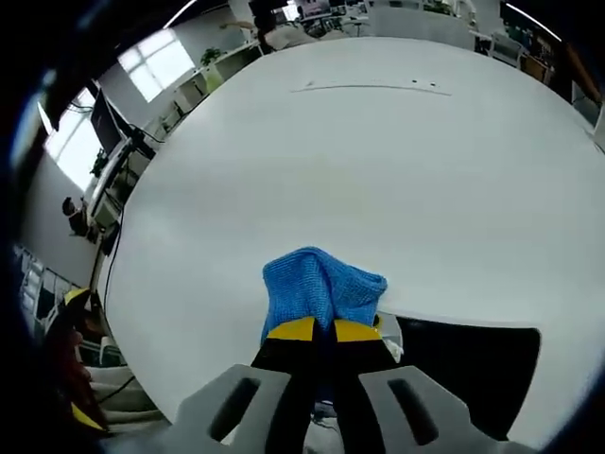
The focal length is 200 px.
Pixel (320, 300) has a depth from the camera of 11 centimetres.
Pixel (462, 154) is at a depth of 17 centimetres.
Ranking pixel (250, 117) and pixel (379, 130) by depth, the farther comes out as pixel (250, 117).
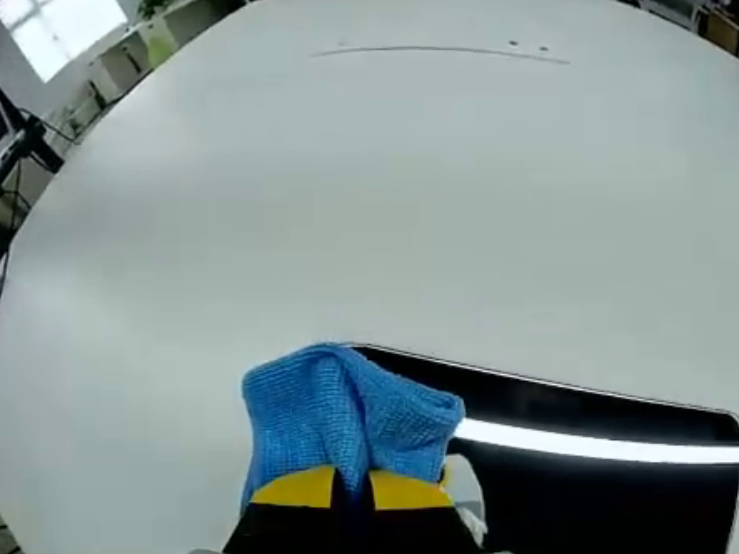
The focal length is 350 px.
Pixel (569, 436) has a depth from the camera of 12 centimetres.
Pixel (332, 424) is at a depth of 10 centimetres.
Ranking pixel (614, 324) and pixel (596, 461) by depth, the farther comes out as pixel (614, 324).
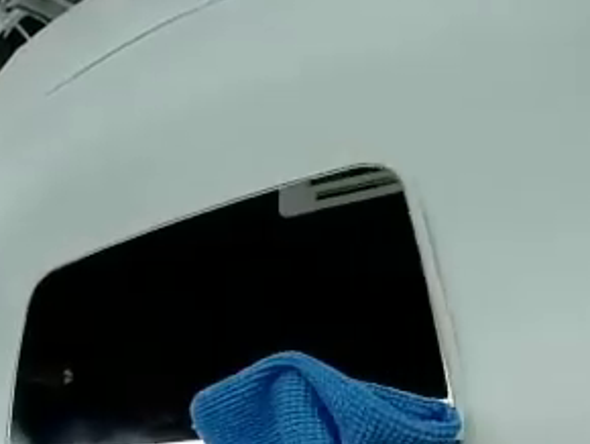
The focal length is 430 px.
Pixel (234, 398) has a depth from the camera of 11 centimetres.
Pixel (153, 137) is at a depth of 28 centimetres.
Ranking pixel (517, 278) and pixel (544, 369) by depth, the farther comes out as pixel (517, 278).
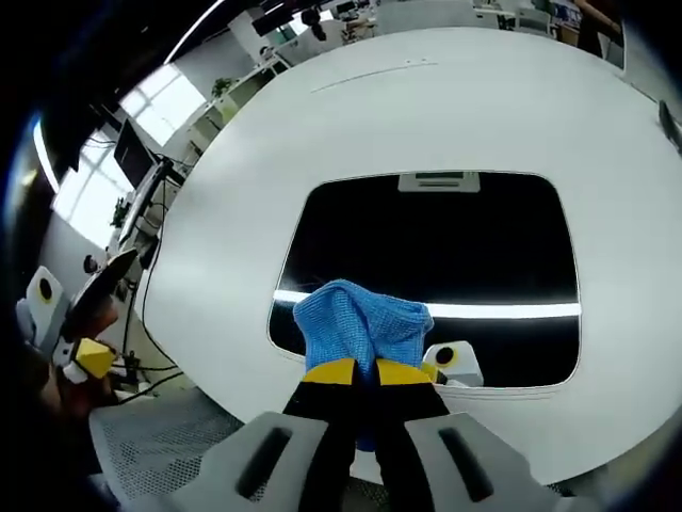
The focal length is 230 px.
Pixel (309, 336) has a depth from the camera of 12 centimetres.
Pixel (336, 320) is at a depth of 11 centimetres.
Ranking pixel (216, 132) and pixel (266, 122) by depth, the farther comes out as pixel (216, 132).
